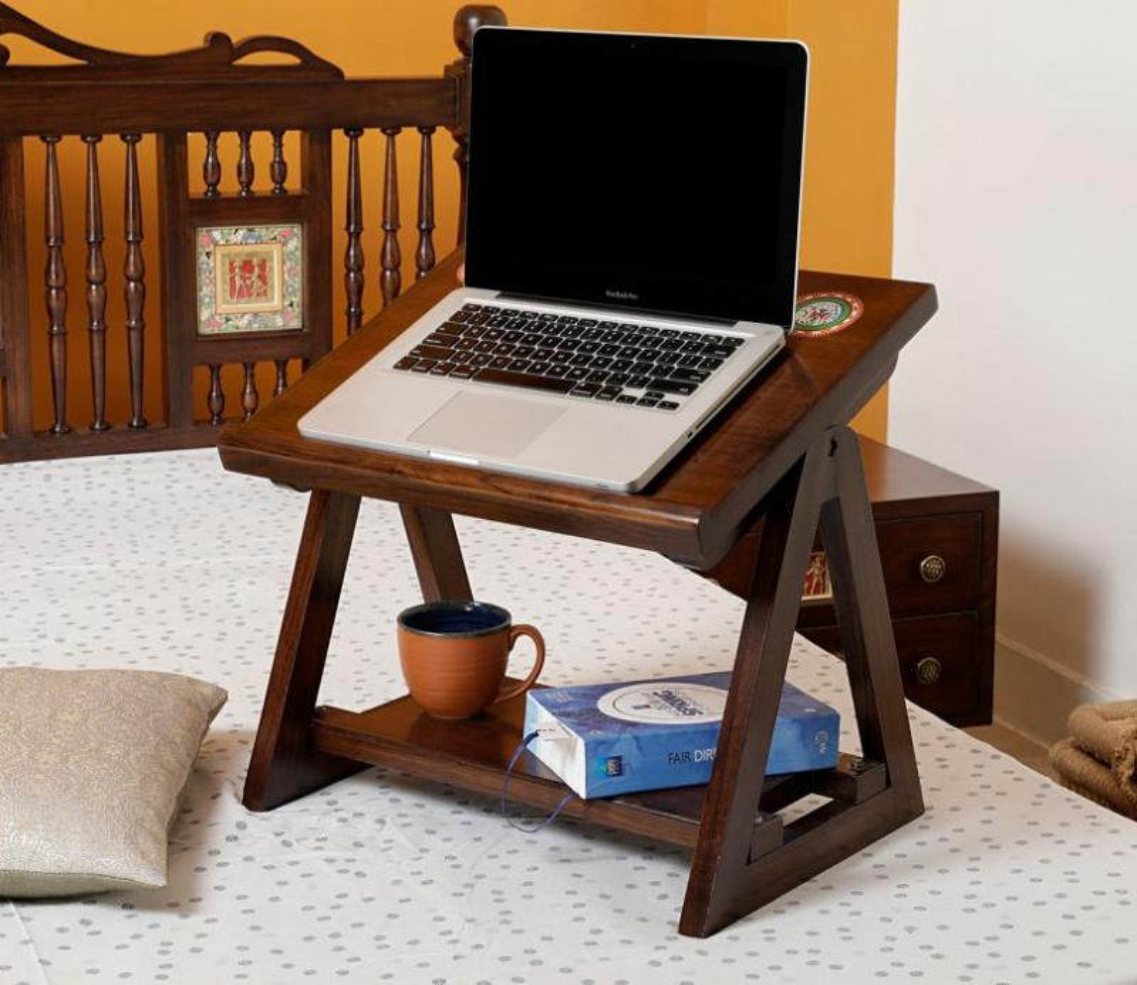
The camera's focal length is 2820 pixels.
Estimate the distance from the camera to pixel (1075, 836).
1: 2.38 metres
2: 1.41 metres
-> 1
The tilted tabletop located at (644, 516) and the wooden laptop table located at (668, 519): distance?
1: 0.02 metres
2: 0.04 metres
-> 1
The tilted tabletop — depth?
1: 3.31 metres
2: 2.12 metres
3: 5.17 metres
-> 2
Distance of the ceramic mug from the lens?
1: 0.67 metres
2: 1.26 metres
3: 2.37 metres
4: 4.45 metres
-> 3
How far would I have to move to get from the laptop located at (601, 257) to the ceramic mug located at (461, 655) in a straight line?
1: 0.95 metres
2: 0.58 metres
3: 0.36 metres
4: 1.56 metres
-> 3
Judge whether the silver laptop keyboard lies more than 4.4 metres away from the camera.
1: No
2: Yes
-> 1
Which is farther from the spot the photo was taken from, the wooden laptop table or pixel (115, 646)?
1: pixel (115, 646)
2: the wooden laptop table
-> 1
